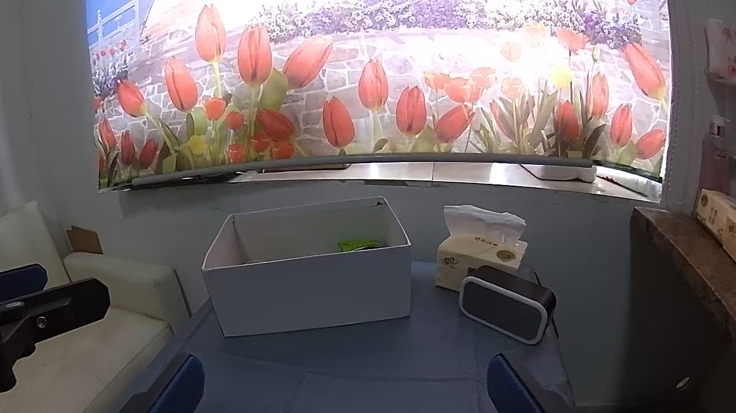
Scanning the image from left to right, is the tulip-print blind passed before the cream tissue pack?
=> yes
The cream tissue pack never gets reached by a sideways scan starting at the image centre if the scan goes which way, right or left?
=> left
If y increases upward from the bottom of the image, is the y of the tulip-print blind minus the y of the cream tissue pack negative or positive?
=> positive
